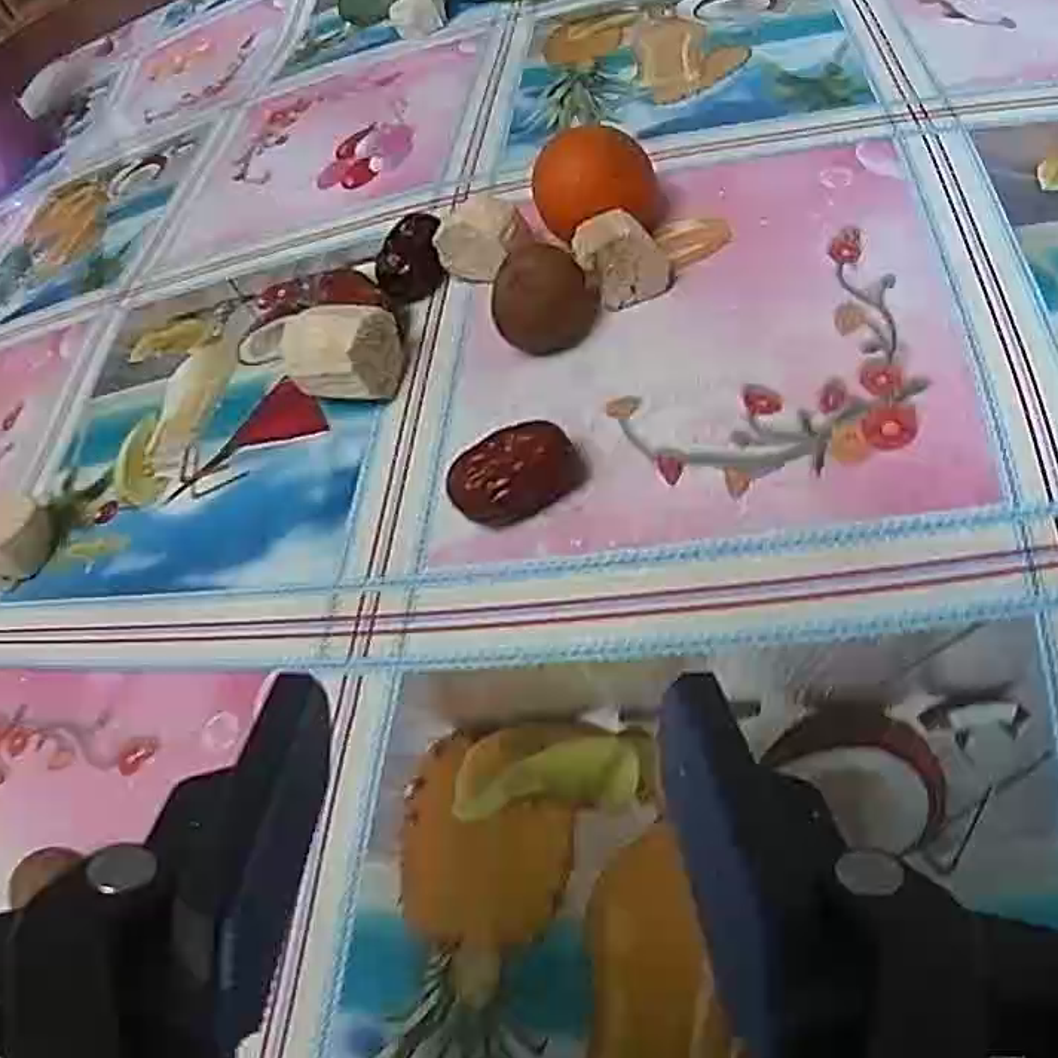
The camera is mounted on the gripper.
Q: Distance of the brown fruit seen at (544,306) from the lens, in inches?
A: Around 8.4 inches
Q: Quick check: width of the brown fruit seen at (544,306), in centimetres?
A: Around 2.5 centimetres
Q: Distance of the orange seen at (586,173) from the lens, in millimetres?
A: Around 222 millimetres
